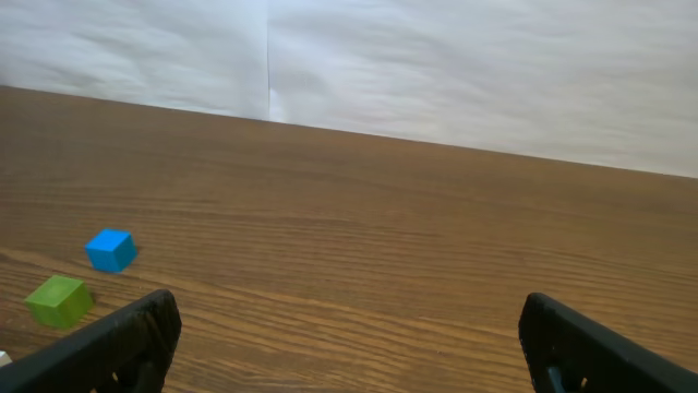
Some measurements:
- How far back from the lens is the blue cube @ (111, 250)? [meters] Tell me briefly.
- Roughly 0.31 m.
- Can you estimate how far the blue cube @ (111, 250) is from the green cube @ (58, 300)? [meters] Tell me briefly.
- I'd say 0.06 m.
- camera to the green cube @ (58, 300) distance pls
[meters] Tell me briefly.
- Roughly 0.26 m from the viewpoint.
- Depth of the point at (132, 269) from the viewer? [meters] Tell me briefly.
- Close to 0.33 m.
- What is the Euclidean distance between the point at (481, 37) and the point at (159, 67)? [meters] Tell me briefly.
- Just about 0.54 m.
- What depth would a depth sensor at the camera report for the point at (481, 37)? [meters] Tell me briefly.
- Depth: 0.52 m.
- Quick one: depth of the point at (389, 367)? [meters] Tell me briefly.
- Roughly 0.26 m from the viewpoint.
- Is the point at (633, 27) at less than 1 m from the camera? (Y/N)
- Y.
